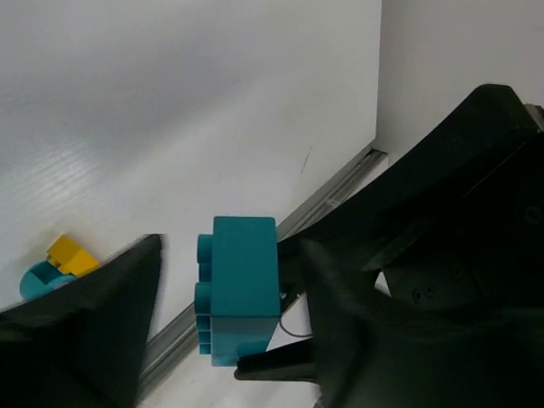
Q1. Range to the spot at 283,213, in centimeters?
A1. about 61.0 centimeters

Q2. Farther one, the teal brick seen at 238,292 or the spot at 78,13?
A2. the spot at 78,13

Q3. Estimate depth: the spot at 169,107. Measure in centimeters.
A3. about 38.6 centimeters

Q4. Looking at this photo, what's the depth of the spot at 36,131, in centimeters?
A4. about 29.3 centimeters

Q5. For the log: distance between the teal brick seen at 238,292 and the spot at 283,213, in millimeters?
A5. about 496 millimeters

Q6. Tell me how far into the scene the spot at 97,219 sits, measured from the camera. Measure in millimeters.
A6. about 359 millimeters

